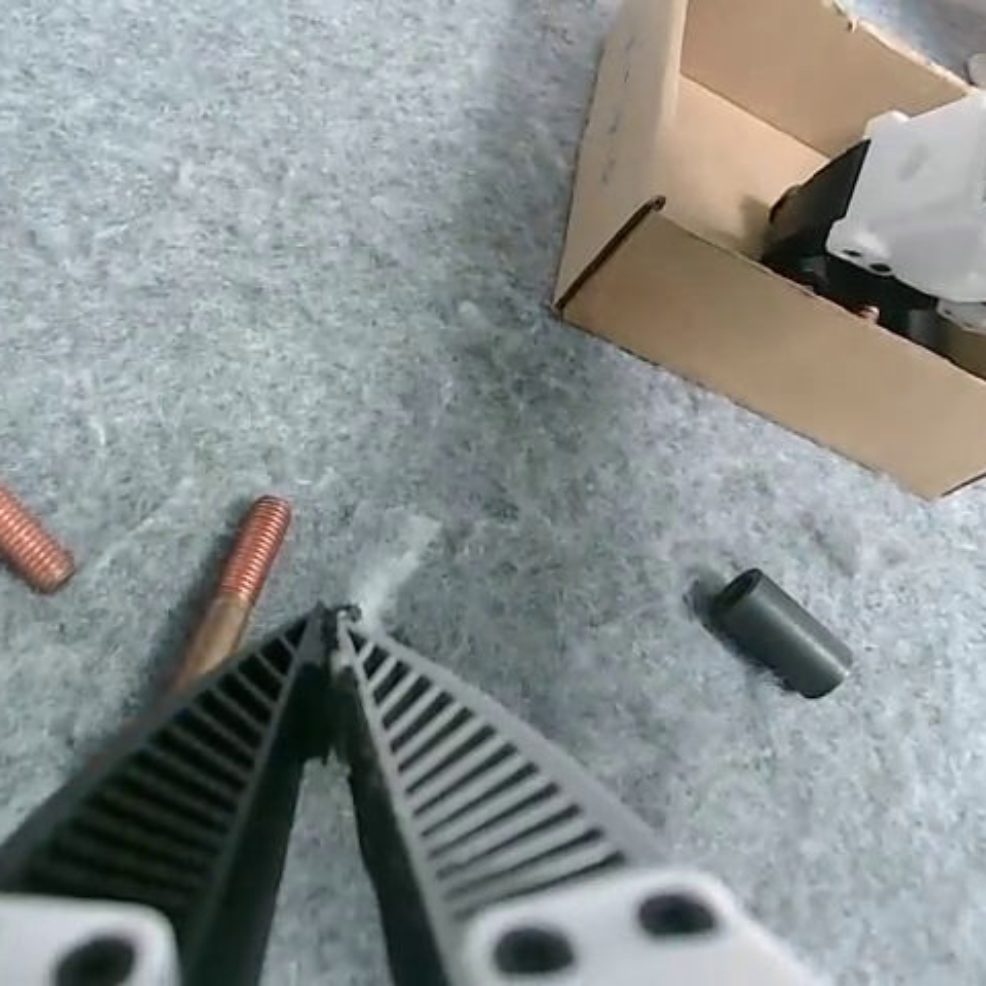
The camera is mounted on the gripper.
will need to grip the loose sleeve at (783, 633), how wide is it 1.9 cm
Q: distance between the grey desk at (243, 206) and the loose sleeve at (783, 633)? 18.5 cm
Which is at less depth: the bolt at (235, 586) or the loose sleeve at (783, 633)? the bolt
